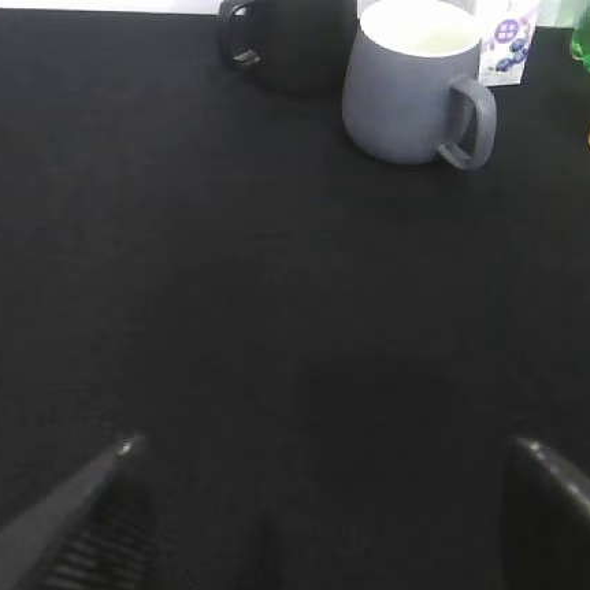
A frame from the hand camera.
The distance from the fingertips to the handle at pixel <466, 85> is 35.0 centimeters.
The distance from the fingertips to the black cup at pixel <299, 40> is 42.2 centimeters.
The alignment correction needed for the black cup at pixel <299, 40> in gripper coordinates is 1.2 centimeters to the left and 7.6 centimeters up.
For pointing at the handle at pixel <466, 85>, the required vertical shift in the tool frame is up.
